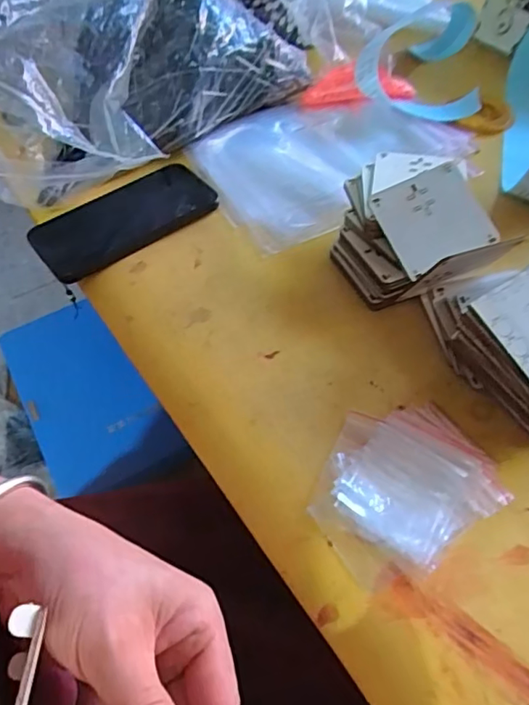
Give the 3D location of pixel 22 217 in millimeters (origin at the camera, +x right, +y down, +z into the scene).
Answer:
(-740, -411, 1679)

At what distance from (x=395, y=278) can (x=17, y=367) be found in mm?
666

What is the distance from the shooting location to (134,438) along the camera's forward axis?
2.561 ft

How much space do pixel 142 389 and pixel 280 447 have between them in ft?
1.544

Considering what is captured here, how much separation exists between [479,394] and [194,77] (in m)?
0.376

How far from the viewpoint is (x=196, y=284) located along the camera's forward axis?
456mm

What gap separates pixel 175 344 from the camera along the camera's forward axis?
421 mm

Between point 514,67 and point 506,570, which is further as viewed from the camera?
point 514,67

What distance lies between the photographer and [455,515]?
32.8 cm

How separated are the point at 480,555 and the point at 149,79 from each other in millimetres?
494

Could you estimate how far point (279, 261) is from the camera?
471 mm

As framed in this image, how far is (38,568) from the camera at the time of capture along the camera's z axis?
248 mm

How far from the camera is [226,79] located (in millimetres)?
534

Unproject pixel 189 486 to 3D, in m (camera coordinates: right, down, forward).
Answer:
(-0.074, 0.133, 0.547)

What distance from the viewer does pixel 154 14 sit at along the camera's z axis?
51.2 cm

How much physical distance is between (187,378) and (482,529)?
0.219 meters

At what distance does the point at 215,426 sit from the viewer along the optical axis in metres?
0.382

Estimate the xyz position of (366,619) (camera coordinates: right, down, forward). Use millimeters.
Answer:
(56, 146, 300)

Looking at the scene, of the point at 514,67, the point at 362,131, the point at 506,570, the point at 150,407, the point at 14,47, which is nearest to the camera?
the point at 506,570

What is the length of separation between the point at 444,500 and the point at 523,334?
112mm

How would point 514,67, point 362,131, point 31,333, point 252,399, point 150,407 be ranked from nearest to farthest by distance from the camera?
1. point 252,399
2. point 362,131
3. point 514,67
4. point 150,407
5. point 31,333

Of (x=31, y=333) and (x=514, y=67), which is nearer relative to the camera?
(x=514, y=67)
